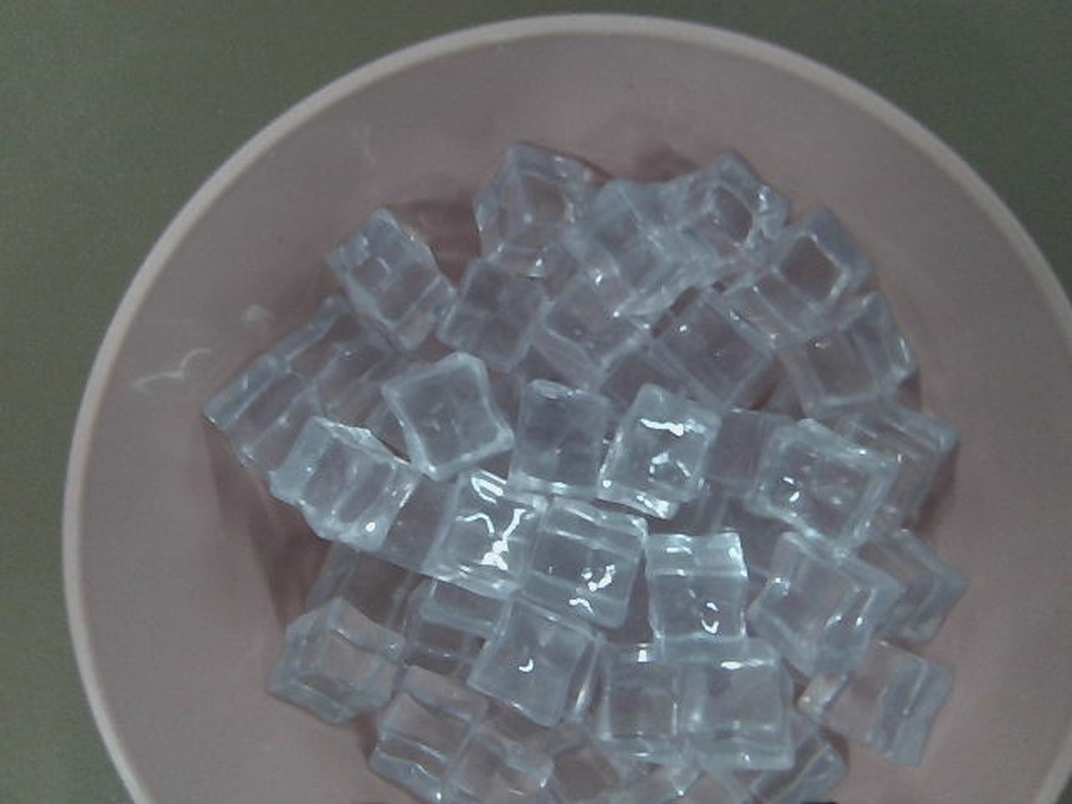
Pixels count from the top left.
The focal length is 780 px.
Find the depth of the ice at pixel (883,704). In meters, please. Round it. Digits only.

0.18

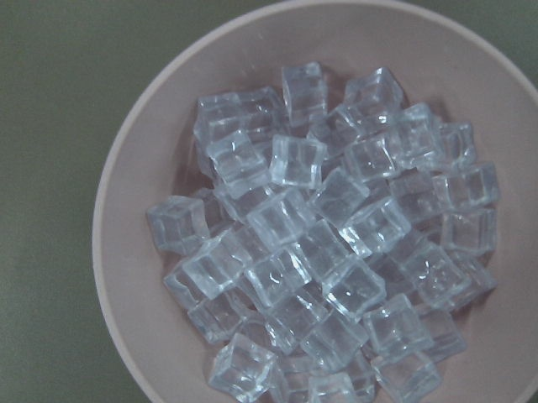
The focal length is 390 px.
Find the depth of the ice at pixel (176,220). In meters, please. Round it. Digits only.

0.19

